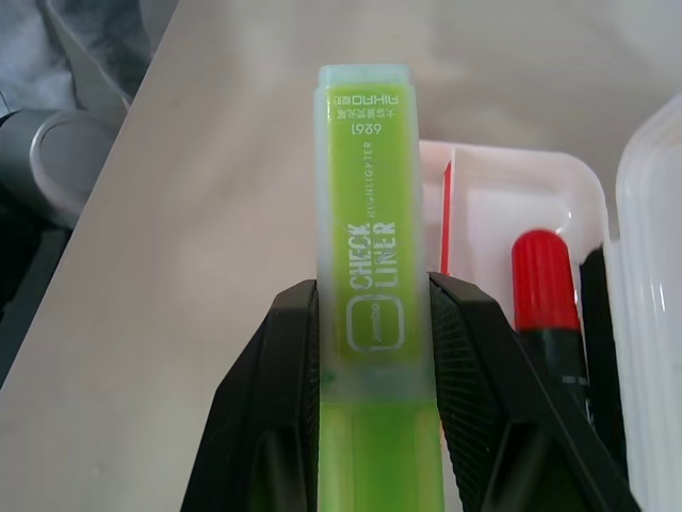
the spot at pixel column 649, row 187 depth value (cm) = 16.0
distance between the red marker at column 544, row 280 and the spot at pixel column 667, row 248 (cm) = 4.8
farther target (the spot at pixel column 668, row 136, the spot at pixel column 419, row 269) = spot at pixel column 668, row 136
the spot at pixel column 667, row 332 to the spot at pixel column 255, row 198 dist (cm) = 15.9
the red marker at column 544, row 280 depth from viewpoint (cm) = 14.7
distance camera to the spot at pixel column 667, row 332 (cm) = 14.1
